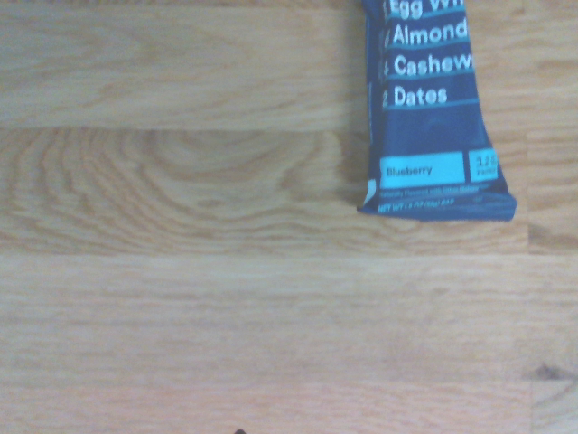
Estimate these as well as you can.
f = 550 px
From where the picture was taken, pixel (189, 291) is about 22 centimetres away.
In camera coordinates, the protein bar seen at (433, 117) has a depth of 21 centimetres.
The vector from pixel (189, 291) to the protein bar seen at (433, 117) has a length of 12 centimetres.
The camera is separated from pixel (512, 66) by 24 centimetres.
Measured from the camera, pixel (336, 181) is 23 centimetres away.
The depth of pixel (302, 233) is 23 centimetres.
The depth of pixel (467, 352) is 23 centimetres.
